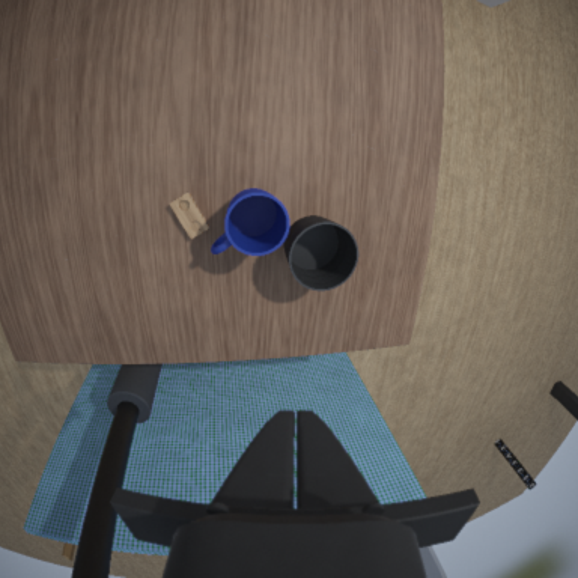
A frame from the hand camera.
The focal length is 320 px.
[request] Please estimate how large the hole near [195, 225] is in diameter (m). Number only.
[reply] 0.016
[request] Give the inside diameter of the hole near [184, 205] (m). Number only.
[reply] 0.016
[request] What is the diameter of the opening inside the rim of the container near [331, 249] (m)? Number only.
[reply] 0.091
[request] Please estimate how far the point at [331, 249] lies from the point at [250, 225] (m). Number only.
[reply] 0.131
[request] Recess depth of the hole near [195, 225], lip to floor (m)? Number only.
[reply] 0.004
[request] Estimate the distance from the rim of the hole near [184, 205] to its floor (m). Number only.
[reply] 0.006
